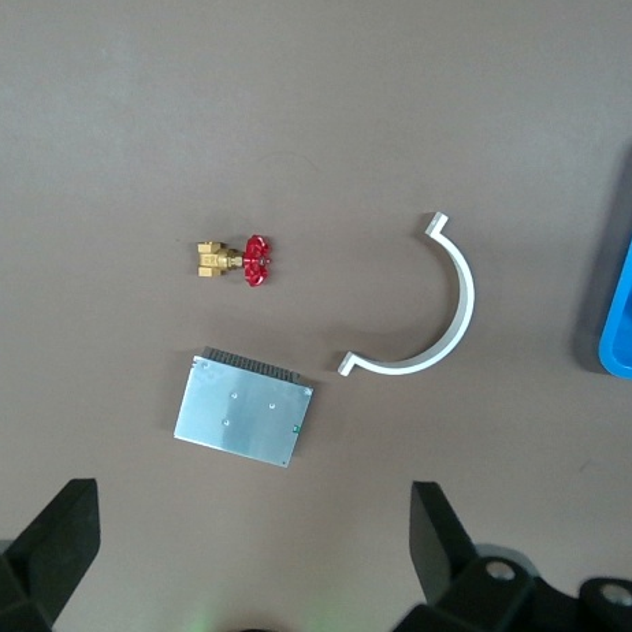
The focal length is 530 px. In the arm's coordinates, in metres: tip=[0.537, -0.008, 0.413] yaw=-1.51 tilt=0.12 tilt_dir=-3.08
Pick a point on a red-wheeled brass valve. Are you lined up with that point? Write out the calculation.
Red-wheeled brass valve: at (218, 259)
Where the gripper would land: (277, 288)
Gap right in the image: about -0.060 m
Gap up in the image: about 0.037 m
Image right, in the arm's axes = (cos(yaw), sin(yaw)) = (cos(-1.51), sin(-1.51)) = (0.061, -0.998)
Image up, in the arm's axes = (-sin(yaw), cos(yaw)) = (0.998, 0.061)
Move = gap right * image right + gap up * image up = -0.060 * (0.061, -0.998) + 0.037 * (0.998, 0.061) = (0.033, 0.062) m
New position = tip + move = (0.537, -0.008) + (0.033, 0.062) = (0.570, 0.054) m
Length of the move = sqrt(0.033^2 + 0.062^2) = 0.070 m
Lined up (within 0.02 m)? 0.070 >= 0.02, so no
